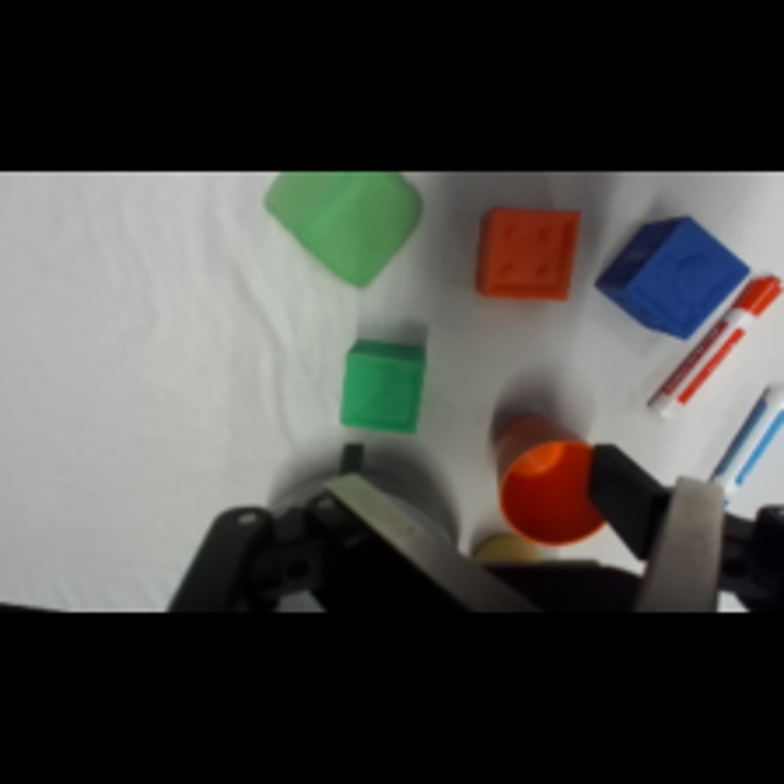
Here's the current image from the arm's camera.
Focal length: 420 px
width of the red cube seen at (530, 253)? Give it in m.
0.058
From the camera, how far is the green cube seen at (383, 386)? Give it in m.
0.303
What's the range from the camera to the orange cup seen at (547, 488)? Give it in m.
0.359
